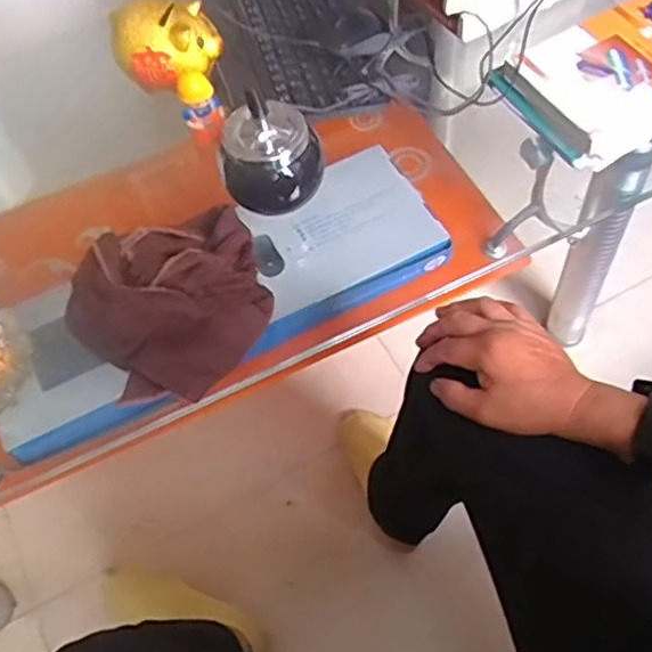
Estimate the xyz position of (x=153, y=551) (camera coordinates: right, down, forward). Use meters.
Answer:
(-0.253, 0.333, 1.029)

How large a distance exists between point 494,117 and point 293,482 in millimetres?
649

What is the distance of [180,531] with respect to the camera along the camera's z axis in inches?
40.69

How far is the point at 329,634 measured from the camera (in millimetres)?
1014

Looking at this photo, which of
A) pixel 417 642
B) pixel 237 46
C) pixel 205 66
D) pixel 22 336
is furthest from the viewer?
pixel 417 642

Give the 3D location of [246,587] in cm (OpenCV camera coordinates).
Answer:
(-11.6, 38.9, 102.7)

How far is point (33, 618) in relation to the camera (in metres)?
0.98

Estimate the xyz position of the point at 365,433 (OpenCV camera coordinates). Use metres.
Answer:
(0.058, 0.156, 0.998)

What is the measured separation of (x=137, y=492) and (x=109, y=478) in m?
0.04

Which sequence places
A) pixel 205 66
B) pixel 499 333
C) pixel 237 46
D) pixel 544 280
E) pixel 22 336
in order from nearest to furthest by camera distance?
1. pixel 499 333
2. pixel 22 336
3. pixel 205 66
4. pixel 237 46
5. pixel 544 280

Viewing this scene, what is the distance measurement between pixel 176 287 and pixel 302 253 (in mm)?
247

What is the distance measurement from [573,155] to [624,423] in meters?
0.37

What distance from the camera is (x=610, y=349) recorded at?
1.20m

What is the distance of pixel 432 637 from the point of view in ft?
3.22

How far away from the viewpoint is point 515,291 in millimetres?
1187

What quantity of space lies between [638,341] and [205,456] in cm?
75.9

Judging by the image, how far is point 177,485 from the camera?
1.03 metres

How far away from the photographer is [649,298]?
3.840 ft

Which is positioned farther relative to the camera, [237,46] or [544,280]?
[544,280]

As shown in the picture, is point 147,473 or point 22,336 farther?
point 147,473

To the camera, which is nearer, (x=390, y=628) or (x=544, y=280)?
(x=390, y=628)

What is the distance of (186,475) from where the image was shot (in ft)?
3.39

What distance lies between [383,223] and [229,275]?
293 millimetres
